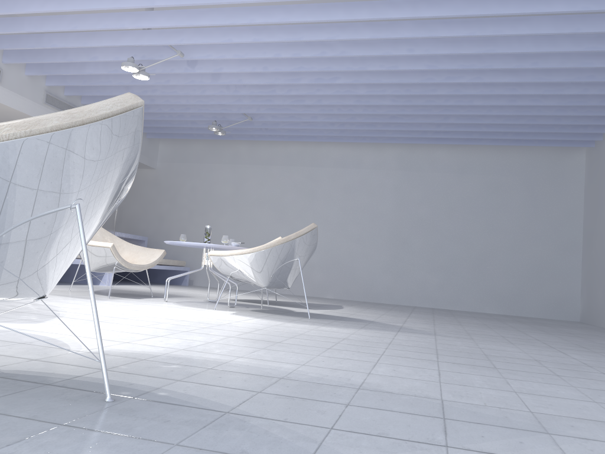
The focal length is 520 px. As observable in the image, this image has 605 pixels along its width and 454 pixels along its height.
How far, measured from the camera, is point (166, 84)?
6.24 meters

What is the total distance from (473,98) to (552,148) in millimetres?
2560

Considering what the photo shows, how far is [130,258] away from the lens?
5162 mm

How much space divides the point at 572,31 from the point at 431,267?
4477mm

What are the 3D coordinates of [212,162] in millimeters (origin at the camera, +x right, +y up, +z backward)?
(-1577, 1122, -9173)

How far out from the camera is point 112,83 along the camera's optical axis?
21.1 feet

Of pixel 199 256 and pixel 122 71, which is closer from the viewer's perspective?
pixel 122 71

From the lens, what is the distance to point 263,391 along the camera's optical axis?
1.49 metres

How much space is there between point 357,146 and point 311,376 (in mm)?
7117

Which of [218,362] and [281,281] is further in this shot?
[281,281]

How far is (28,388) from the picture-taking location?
51.3 inches

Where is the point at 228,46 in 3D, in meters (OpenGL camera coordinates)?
(-0.75, 1.83, -5.32)

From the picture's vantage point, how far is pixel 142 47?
5563mm

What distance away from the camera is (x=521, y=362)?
257cm

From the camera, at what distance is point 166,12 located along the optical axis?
15.5ft

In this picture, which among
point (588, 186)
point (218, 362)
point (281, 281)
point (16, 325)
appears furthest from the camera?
point (588, 186)

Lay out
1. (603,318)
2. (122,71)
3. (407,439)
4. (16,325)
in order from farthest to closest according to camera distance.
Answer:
(603,318), (122,71), (16,325), (407,439)

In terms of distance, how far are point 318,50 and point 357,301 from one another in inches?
162

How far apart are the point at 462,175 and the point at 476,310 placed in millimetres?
2074

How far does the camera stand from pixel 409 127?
7.26 m

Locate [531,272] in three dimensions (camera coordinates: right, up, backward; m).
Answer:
(3.39, -0.68, -7.76)

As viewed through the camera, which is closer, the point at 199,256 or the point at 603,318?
the point at 603,318

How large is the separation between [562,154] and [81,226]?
7969mm
